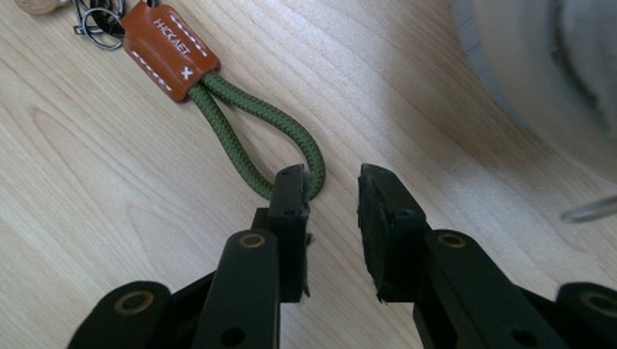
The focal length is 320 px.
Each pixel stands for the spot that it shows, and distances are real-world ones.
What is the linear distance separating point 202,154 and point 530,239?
0.474 feet

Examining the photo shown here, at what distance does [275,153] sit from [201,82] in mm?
42

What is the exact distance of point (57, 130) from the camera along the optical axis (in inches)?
5.42

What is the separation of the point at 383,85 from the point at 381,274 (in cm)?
8.1

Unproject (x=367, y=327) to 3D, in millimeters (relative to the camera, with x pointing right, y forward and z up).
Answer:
(26, 140, -68)

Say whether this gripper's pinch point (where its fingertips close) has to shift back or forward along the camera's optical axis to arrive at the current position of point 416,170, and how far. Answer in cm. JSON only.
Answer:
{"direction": "forward", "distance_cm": 2.1}

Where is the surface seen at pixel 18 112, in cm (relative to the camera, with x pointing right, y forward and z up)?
(-12.7, 13.8, 2.7)

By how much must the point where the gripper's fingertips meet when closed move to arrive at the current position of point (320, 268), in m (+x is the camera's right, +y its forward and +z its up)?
(-0.003, 0.026, -0.035)

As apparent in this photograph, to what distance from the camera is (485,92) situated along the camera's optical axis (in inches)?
5.09

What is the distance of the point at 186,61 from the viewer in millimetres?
122

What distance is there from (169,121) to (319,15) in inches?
3.03

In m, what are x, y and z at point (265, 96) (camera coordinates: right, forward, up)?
(-0.018, 0.133, 0.033)

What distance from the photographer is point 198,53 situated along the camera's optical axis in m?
0.123

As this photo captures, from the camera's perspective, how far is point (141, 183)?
138 millimetres

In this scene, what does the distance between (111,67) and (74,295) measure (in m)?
0.105

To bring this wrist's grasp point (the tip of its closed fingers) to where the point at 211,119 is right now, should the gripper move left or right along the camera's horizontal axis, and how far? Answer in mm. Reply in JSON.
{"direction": "left", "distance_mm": 48}

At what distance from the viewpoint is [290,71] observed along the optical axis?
13.1 cm

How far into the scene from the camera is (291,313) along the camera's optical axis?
14.1cm

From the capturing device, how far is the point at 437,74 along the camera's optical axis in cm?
12.9

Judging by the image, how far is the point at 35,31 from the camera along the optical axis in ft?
0.439

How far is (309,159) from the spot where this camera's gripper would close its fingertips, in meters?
0.023
